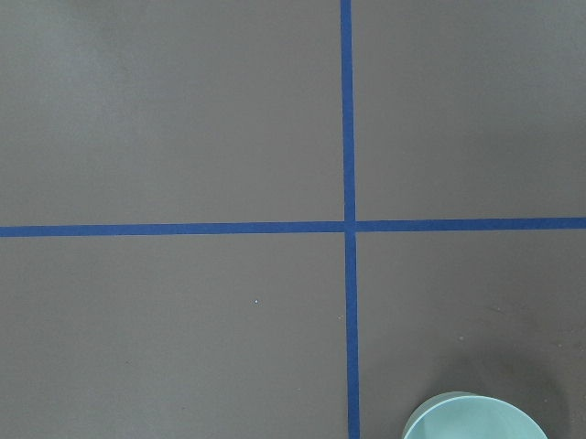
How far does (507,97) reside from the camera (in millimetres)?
386

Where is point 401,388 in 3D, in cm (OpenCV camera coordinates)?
(9.6, 14.9, 37.8)

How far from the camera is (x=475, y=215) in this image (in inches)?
15.05

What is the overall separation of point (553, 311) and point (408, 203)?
0.516 ft

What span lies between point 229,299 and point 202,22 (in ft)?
0.87

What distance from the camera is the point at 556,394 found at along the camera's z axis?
0.37 metres

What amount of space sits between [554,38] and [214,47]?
1.032ft

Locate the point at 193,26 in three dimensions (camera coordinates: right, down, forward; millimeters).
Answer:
(-96, -189, 409)

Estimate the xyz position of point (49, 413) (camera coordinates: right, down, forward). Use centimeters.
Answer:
(-22.8, 18.1, 39.7)

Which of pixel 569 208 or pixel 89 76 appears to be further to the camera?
pixel 89 76

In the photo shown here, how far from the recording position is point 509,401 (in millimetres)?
371

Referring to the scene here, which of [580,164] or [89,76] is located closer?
[580,164]

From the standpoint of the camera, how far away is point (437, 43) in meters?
0.39

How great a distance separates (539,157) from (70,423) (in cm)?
49.5

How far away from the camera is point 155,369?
0.39 meters

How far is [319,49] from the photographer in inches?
15.74

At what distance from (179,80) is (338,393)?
0.33 m

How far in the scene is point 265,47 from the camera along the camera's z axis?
15.89 inches

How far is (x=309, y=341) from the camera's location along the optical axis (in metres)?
0.39

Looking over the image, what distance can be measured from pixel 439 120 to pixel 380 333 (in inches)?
7.93
